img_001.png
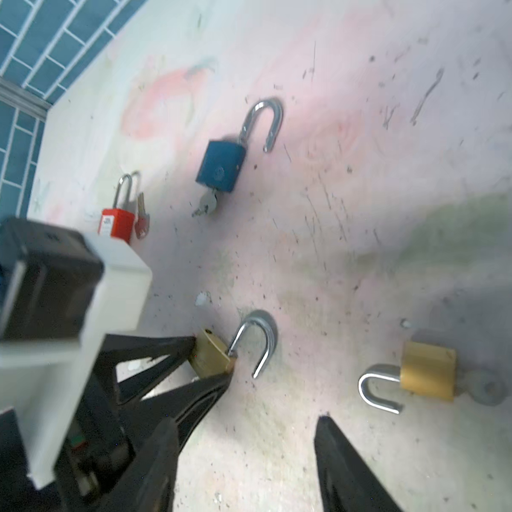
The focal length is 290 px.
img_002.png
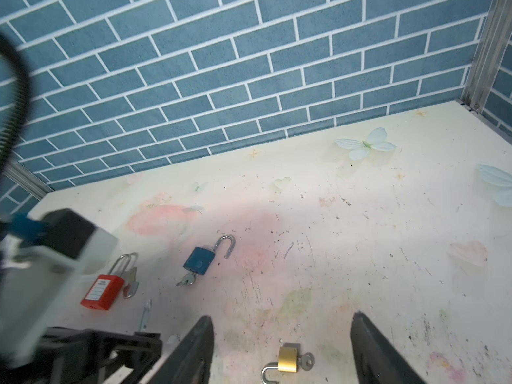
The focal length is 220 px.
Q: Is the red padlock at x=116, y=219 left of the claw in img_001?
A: Yep.
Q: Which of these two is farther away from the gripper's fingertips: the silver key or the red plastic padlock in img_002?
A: The red plastic padlock.
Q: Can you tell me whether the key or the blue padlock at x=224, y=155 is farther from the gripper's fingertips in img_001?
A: The key.
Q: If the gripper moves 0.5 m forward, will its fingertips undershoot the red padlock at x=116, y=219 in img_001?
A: Nope.
